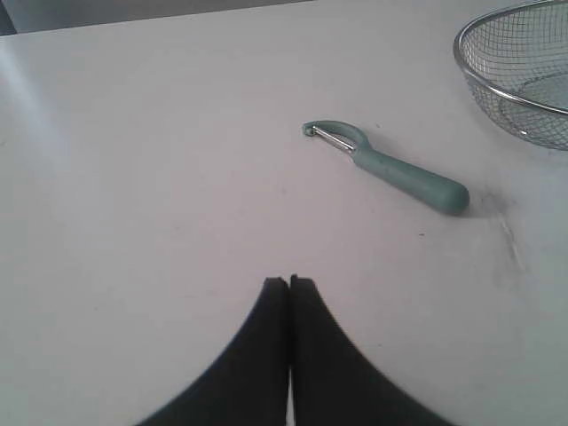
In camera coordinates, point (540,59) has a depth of 0.455 m.
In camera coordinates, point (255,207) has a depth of 0.330 m.
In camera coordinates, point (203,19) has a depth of 0.668 m.
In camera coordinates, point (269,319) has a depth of 0.093 m.
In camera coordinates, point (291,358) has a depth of 0.093 m.
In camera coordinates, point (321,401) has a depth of 0.066 m.
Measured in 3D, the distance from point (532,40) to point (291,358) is 0.495 m.
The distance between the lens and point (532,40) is 0.465 m.
